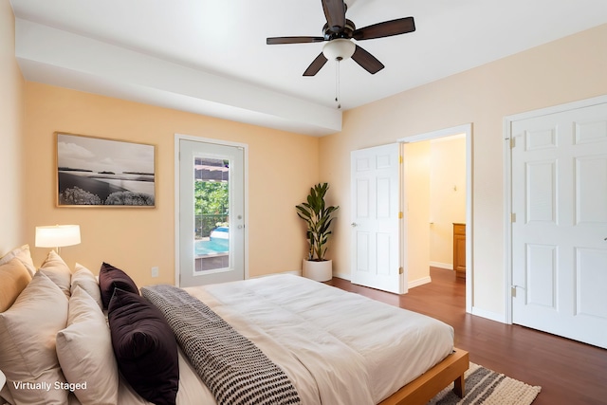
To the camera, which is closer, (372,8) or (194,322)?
(194,322)

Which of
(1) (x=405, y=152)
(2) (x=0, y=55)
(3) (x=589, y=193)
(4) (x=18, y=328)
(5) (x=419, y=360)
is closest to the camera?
(4) (x=18, y=328)

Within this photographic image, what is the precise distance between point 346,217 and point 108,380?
165 inches

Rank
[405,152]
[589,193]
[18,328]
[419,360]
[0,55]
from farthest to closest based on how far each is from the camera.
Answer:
[405,152]
[589,193]
[0,55]
[419,360]
[18,328]

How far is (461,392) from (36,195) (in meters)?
4.08

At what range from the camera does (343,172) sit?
16.4 ft

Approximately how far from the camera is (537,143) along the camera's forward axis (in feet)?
9.68

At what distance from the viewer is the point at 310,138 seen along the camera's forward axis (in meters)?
5.35

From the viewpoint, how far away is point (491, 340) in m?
2.72

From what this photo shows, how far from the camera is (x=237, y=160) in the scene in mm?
4453

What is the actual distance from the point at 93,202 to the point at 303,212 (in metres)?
2.92

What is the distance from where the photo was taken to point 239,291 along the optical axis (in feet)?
7.86

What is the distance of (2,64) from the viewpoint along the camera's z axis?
2.06m

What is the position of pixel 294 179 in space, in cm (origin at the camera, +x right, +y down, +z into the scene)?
(-16, -39, 509)

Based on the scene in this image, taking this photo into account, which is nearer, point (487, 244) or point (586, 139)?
point (586, 139)

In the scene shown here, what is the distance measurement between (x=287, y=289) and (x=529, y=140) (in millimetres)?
2832

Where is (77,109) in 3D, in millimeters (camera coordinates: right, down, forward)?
(-2464, -1012, 3217)

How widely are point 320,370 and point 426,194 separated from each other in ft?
13.1

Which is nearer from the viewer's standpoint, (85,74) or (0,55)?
(0,55)

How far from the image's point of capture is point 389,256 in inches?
167

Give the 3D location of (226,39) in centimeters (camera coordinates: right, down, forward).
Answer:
(-74, -156, 282)

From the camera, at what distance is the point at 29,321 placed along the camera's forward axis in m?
1.05

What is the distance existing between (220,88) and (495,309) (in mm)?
4061
